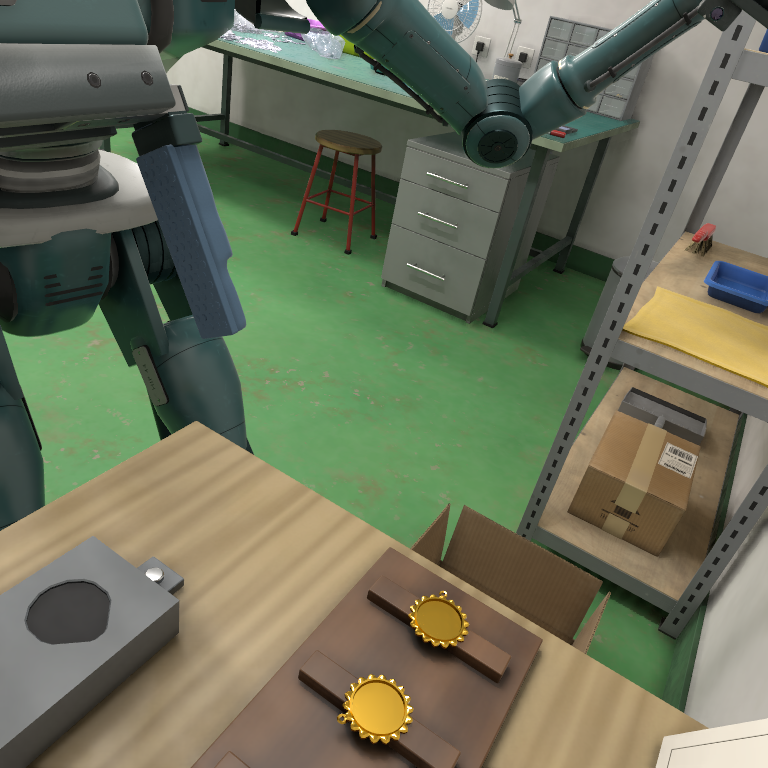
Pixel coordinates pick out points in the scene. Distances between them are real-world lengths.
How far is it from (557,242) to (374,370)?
4.546 feet

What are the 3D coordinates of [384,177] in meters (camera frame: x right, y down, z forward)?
(0.003, -1.186, 3.687)

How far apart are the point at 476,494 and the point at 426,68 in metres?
1.18

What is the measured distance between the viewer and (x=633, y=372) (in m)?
2.23

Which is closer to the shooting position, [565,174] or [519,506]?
[519,506]

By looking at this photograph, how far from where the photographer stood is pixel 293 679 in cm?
30.4

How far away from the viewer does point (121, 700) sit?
0.29m

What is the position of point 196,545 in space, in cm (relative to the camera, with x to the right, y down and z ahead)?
(-10.8, 9.3, 37.0)

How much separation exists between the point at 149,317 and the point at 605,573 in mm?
1138

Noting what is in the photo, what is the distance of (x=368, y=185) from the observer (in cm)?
376.1

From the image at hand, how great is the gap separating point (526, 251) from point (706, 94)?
5.964 ft

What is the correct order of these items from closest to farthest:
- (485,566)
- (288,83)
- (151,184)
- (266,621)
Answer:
(151,184), (266,621), (485,566), (288,83)

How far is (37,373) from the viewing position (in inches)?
69.96

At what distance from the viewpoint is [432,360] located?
2247 millimetres

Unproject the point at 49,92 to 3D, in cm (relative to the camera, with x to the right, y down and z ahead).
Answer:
(-9.9, -8.6, 19.0)

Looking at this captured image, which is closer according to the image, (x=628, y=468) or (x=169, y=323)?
(x=169, y=323)

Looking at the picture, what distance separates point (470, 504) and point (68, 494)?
135.6cm

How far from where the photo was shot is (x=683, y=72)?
2.75 m

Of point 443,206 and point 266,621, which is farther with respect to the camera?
point 443,206

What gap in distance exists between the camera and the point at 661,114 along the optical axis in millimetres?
2857

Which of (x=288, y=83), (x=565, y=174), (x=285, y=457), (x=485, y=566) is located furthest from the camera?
(x=288, y=83)

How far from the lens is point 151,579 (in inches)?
12.42

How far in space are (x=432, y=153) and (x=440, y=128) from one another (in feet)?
3.95
